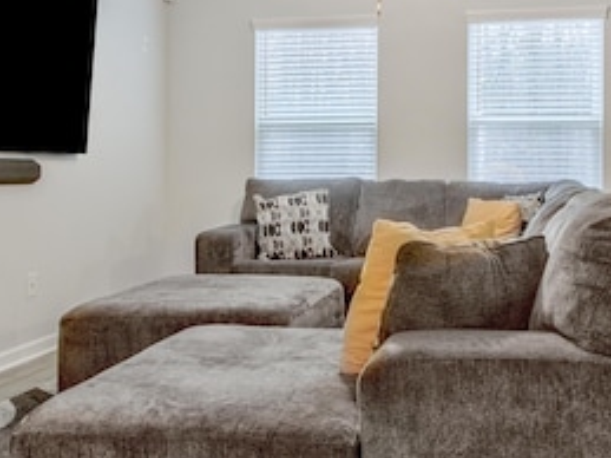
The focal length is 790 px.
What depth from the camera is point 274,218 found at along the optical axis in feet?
16.0

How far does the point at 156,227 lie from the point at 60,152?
142cm

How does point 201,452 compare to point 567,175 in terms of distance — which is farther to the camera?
point 567,175

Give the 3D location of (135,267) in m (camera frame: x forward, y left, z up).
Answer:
(5.40, 1.14, -0.26)

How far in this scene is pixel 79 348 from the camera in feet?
10.2

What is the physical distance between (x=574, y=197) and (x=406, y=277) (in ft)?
2.39

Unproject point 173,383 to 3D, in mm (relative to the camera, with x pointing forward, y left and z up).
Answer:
(1913, 312, -366)

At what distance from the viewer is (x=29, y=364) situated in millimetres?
4118

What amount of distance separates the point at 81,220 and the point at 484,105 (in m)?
2.70

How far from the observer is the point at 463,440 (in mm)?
1536

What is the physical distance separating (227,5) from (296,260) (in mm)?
2083

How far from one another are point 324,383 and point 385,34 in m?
3.91

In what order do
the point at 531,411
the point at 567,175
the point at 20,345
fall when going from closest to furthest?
the point at 531,411 → the point at 20,345 → the point at 567,175

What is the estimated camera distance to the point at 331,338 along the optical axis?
2.38 metres

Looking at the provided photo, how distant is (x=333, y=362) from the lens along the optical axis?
2.10m

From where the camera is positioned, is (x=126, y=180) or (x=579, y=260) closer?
(x=579, y=260)

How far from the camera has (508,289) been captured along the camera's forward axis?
178cm

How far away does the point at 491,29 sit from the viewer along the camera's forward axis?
5.21 meters

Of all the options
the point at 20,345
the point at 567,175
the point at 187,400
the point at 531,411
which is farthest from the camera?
the point at 567,175

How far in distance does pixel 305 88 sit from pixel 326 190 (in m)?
0.89

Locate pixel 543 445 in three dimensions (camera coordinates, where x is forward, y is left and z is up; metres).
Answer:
(1.50, -0.45, -0.41)

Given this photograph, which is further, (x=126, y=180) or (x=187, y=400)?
(x=126, y=180)

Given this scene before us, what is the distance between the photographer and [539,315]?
1.71 metres
